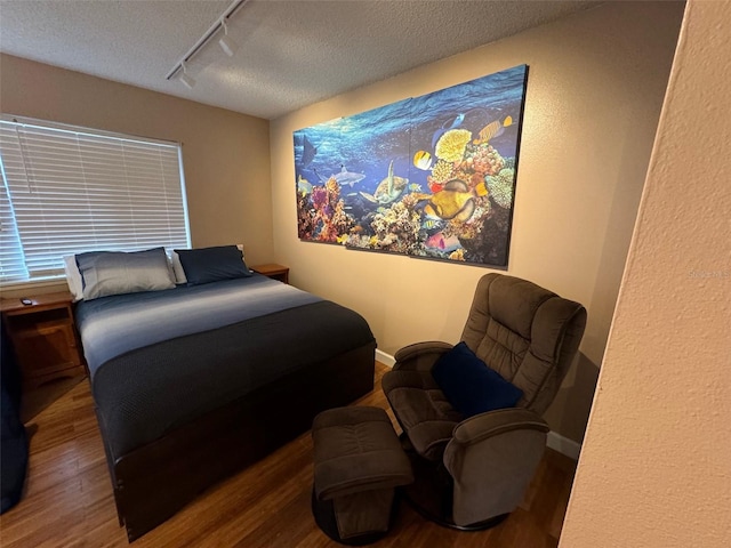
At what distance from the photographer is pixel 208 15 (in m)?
1.67

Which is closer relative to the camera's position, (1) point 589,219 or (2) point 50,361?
(1) point 589,219

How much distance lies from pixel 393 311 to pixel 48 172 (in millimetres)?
3040

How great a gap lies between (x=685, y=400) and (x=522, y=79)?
1.91 meters

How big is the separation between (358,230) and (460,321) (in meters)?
1.20

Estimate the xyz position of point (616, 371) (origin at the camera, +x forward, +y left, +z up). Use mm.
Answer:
(432, -360, -140)

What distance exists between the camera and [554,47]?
64.0 inches

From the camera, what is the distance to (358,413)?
5.08ft

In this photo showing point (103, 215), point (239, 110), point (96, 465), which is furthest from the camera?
point (239, 110)

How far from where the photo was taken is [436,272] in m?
2.31

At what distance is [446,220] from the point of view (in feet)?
7.06

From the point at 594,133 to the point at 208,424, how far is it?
2.44 m

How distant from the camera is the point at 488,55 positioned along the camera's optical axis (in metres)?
1.86

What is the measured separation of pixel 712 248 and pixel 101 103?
12.2ft

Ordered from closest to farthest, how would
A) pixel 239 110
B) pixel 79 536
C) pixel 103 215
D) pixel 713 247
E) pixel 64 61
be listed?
pixel 713 247 < pixel 79 536 < pixel 64 61 < pixel 103 215 < pixel 239 110

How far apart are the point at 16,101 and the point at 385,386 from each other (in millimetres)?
3344

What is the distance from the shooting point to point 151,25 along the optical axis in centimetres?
177

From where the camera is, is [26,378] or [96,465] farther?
[26,378]

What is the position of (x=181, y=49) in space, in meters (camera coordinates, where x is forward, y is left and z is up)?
(2.04, 1.25, 1.52)

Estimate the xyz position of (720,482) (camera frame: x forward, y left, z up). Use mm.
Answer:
(380, -447, -263)

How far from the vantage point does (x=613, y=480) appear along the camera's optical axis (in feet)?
1.49

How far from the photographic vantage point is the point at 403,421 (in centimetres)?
150

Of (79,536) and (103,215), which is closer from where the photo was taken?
(79,536)
